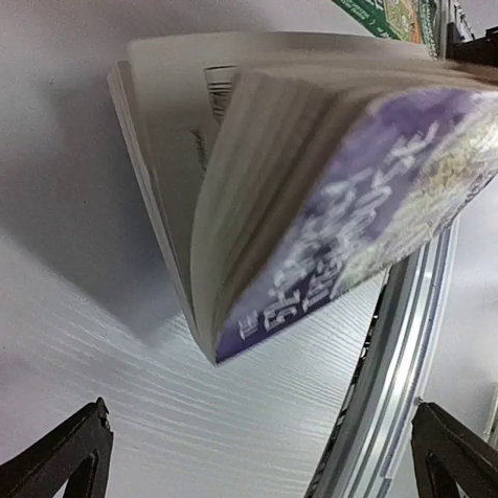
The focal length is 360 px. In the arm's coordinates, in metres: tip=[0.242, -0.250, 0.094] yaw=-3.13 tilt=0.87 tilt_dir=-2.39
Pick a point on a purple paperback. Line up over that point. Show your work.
Purple paperback: pixel (424, 149)
Spot straight below the gripper: (143, 366)
Offset right in the picture ≈ 0.015 m
Offset up in the picture ≈ 0.074 m
Picture right, in the arm's axes = (cos(yaw), sin(yaw)) = (cos(-3.13), sin(-3.13)) = (-1.000, -0.012)
Picture up, in the arm's axes = (-sin(yaw), cos(yaw)) = (0.012, -1.000)
Move = offset right × picture right + offset up × picture up = 0.015 × (-1.000, -0.012) + 0.074 × (0.012, -1.000) = (-0.014, -0.074) m
New position = tip + move = (0.242, -0.250) + (-0.014, -0.074) = (0.228, -0.324) m
Distance to move = √((-0.014)² + (-0.074)²) = 0.075 m
Already lined up (within 0.02 m)? 0.075 ≥ 0.02, so no
